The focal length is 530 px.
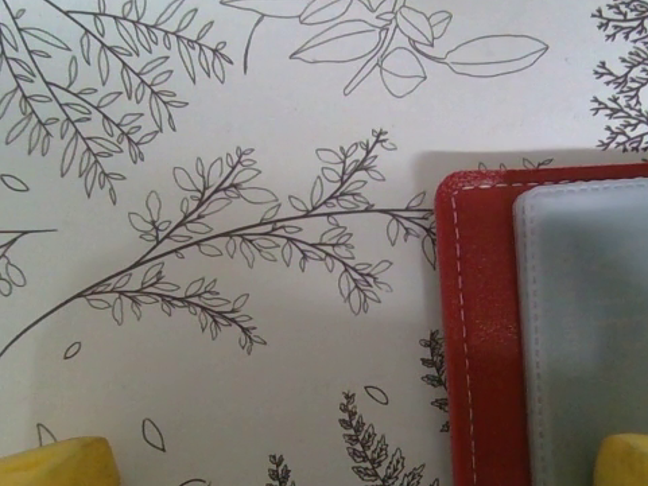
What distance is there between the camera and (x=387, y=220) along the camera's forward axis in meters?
0.101

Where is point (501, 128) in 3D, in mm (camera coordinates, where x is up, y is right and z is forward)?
(22, 35, 101)

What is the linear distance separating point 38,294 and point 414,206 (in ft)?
0.242

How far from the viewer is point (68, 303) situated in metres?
0.103

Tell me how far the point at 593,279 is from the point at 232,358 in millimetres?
67

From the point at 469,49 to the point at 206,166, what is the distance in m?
0.056

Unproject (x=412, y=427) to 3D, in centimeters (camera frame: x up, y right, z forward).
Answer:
(-3.5, 1.7, 9.8)

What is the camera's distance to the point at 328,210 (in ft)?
0.334

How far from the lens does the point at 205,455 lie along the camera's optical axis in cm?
9.9

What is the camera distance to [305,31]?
10.5 centimetres

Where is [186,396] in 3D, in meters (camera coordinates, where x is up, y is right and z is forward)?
(-0.029, -0.026, 0.100)

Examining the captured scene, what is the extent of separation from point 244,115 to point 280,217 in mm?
21

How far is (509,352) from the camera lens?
0.294 feet

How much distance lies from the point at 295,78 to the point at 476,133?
37 millimetres

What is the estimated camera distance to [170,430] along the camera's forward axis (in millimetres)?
100

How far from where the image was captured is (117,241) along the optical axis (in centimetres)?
10.3

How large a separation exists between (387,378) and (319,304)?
0.019 meters

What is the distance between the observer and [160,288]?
10.2cm
